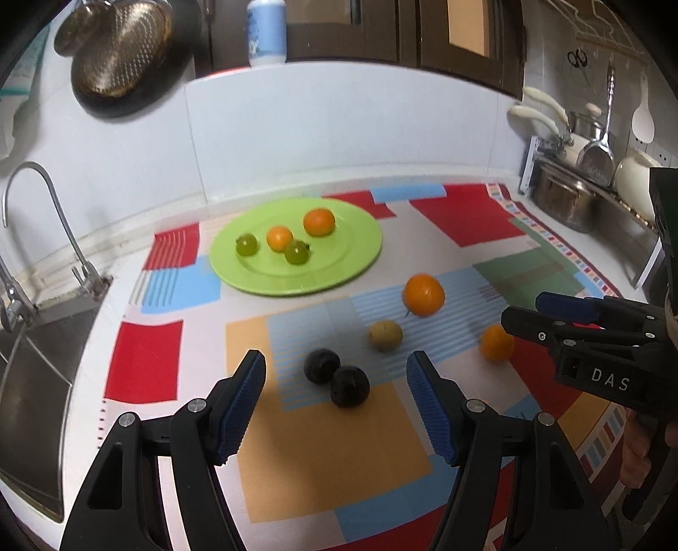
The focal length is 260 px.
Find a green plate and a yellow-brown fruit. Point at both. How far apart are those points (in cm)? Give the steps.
Green plate: at (352, 253), depth ≈ 30.3 cm
Yellow-brown fruit: at (386, 334), depth ≈ 20.4 cm
Offset in the image plane ≈ 8.0 cm
Depth offset = 30.3 − 20.4 = 9.9 cm
Straight-line distance = √(offset in the image plane² + depth offset²) = √(8.0² + 9.9²) = 12.7 cm
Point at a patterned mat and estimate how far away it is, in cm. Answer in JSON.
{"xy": [331, 457], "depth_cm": 15.1}
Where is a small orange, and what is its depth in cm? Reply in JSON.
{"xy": [497, 342], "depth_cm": 18.7}
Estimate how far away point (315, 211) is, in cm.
33.2
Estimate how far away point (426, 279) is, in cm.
22.9
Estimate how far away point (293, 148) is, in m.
0.368
